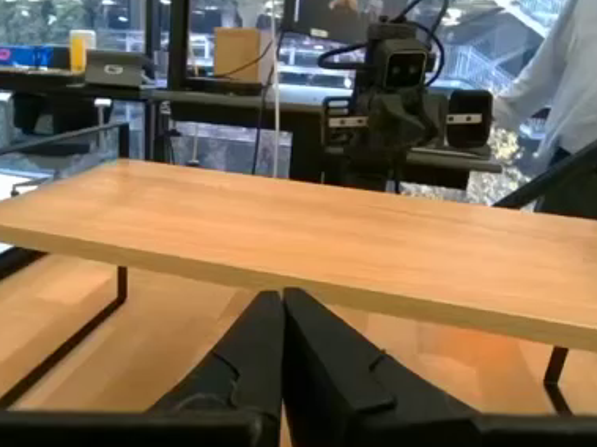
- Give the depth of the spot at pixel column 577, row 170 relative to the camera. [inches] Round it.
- About 29 in.
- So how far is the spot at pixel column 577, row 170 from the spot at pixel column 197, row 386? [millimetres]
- Close to 787 mm.
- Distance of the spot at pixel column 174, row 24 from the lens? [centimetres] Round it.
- The spot at pixel column 174, row 24 sits about 119 cm away.
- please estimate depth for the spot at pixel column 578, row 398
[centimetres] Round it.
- The camera is 45 cm from the spot at pixel column 578, row 398.
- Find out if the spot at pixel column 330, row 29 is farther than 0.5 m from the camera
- yes
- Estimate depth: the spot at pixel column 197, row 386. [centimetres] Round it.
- Approximately 6 cm.
